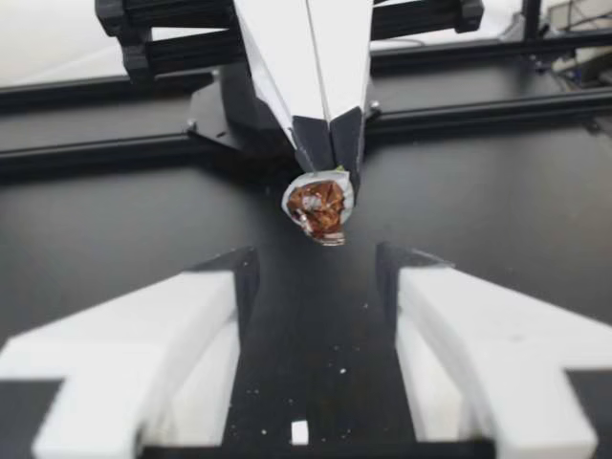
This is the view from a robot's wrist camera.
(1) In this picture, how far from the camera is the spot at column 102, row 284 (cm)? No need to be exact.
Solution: roughly 47 cm
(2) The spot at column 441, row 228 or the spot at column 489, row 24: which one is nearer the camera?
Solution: the spot at column 441, row 228
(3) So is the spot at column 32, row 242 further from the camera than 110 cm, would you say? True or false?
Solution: false
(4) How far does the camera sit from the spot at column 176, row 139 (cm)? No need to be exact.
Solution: roughly 61 cm
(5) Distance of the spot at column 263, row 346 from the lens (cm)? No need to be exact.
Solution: roughly 41 cm
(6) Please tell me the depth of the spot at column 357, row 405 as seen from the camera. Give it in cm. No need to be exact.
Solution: roughly 37 cm
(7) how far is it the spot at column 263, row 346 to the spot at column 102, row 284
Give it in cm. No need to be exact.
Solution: roughly 15 cm
